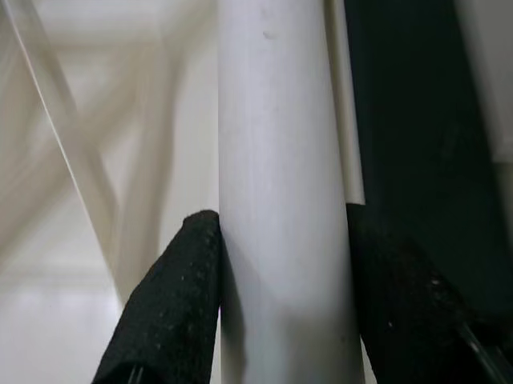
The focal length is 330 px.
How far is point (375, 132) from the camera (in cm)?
20.0
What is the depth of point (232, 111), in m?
0.089
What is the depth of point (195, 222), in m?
0.082
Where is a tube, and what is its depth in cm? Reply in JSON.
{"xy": [280, 192], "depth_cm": 7.9}
